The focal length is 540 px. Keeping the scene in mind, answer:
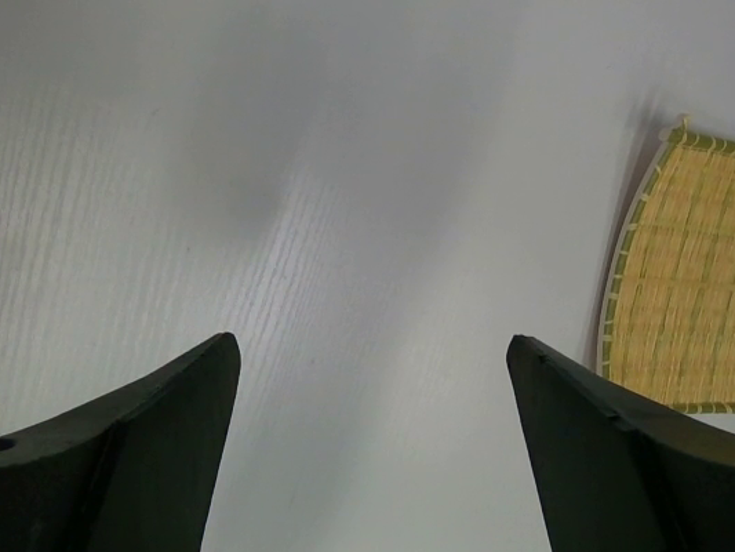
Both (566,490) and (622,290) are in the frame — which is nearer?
(566,490)

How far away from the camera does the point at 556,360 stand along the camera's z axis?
11.9 centimetres

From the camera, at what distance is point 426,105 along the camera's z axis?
0.298 m

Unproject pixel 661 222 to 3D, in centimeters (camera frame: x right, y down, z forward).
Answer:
(20.6, -3.7, 36.8)

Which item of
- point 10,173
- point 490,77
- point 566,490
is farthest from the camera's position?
point 490,77

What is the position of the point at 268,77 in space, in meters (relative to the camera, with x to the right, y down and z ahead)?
(-0.049, -0.098, 0.268)

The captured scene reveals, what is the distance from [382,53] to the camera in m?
0.283

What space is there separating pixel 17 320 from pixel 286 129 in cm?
15.8

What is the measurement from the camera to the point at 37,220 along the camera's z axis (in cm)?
24.9

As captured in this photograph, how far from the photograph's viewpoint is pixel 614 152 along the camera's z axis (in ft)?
1.143

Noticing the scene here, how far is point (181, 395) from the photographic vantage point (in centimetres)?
10.5

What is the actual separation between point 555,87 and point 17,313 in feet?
1.036

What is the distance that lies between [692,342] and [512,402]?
165mm

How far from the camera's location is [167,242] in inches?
10.63

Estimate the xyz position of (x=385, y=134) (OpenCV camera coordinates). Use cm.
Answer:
(1.0, -7.7, 29.4)

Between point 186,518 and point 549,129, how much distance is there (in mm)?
300

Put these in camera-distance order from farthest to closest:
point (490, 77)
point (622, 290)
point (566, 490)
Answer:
point (622, 290)
point (490, 77)
point (566, 490)

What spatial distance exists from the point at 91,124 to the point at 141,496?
0.210 metres

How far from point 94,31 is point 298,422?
0.224 metres

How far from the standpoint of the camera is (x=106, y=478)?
0.078 m

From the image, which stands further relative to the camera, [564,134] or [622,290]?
[622,290]

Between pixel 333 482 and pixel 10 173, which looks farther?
pixel 333 482

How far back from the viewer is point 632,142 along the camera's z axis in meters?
0.352
